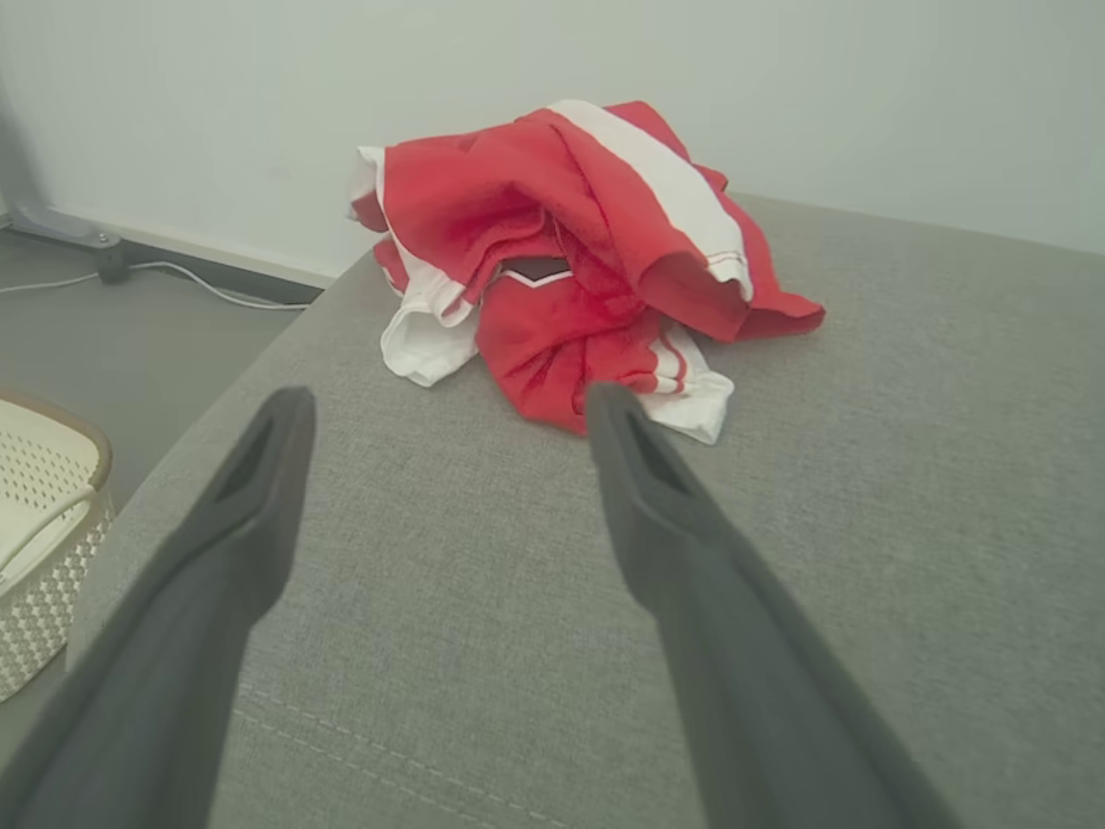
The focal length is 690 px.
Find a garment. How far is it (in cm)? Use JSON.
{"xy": [571, 248], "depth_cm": 31.7}
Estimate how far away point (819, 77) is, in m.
0.648
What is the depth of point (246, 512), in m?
0.081
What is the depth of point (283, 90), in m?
0.894
